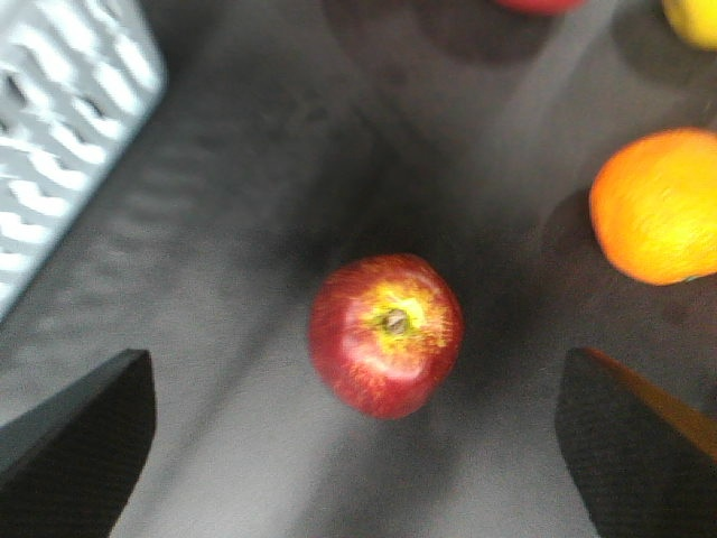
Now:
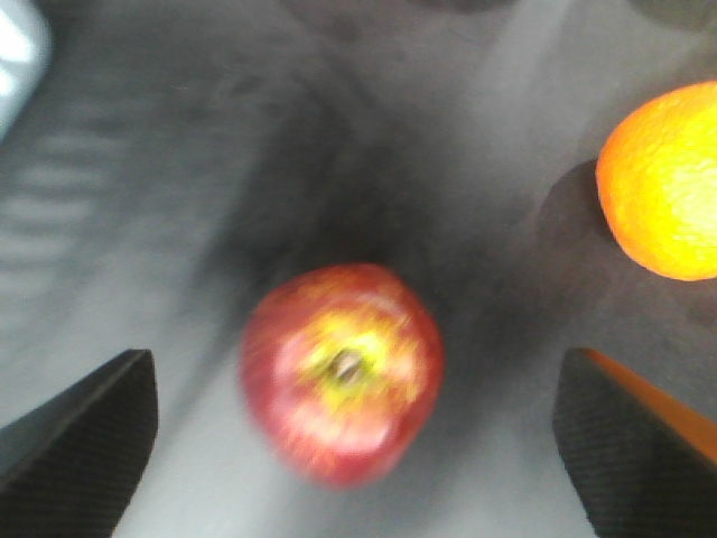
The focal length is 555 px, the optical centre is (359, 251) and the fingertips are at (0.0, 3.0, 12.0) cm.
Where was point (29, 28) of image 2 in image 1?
[153, 62]
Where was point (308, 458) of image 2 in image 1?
[366, 381]
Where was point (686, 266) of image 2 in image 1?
[652, 271]
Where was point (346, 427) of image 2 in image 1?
[394, 361]
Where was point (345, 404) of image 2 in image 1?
[394, 346]
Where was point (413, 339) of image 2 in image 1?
[444, 305]
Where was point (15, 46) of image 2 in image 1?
[143, 76]
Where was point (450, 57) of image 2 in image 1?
[479, 100]
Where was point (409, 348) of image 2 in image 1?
[440, 311]
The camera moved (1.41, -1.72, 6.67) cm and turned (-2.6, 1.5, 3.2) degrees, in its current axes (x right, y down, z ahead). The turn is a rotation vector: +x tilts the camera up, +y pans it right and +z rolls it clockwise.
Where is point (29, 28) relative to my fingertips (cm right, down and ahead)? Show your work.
In image 1: (153, 62)
Lens distortion: small
Without the rotation = (153, 62) rotated by (2.6, -1.5, -3.2) degrees = (121, 44)
Shift in x = 121 - 29 = 92 px
Pixels from centre = 121 - 359 = -238 px
Depth = (focal length * move right - pixels from centre * move ahead) / shift = (555 * 1.41 - (-238) * 6.67) / 92 = (782.55 - (-1587.46)) / 92 = 2370.01 / 92 = 25.8 cm
Right of the camera: about -15.2 cm
Down from the camera: about -10.3 cm
From the fingertips = (right, down, depth) - fingertips = (-15.2, -10.3, 25.8) - (0.0, 3.0, 12.0) = (-15.2, -13.3, 13.8) cm
Would closing now pinch that exact spot? no
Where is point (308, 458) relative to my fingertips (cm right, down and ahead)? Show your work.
In image 1: (366, 381)
Lens distortion: small
Without the rotation = (366, 381) rotated by (2.6, -1.5, -3.2) degrees = (358, 355)
Shift in y = 355 - 458 = -103 px
Pixels from centre = 355 - 251 = 104 px
Depth = (focal length * move down - pixels from centre * move ahead) / shift = (555 * (-1.72) - 104 * 6.67) / (-103) = (-954.6 - 693.68) / (-103) = -1648.28 / (-103) = 16.0 cm
Right of the camera = (x - centre x) * depth / focal length = (308 - 359) * 16.0 / 555 = -1.5 cm
Down from the camera = (y - centre y) * depth / focal length = (458 - 251) * 16.0 / 555 = 6.0 cm
From the fingertips = (right, down, depth) - fingertips = (-1.5, 6.0, 16.0) - (0.0, 3.0, 12.0) = (-1.5, 3.0, 4.0) cm
Would closing now pinch that exact spot? no
